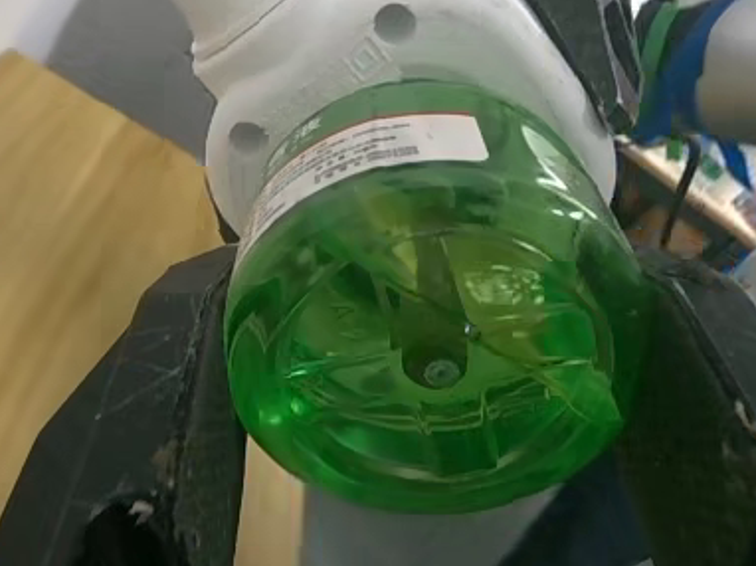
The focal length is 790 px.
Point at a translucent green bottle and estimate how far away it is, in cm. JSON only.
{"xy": [436, 301], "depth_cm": 7.2}
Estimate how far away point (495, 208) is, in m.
0.069
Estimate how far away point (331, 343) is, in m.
0.075
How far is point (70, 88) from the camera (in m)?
0.590
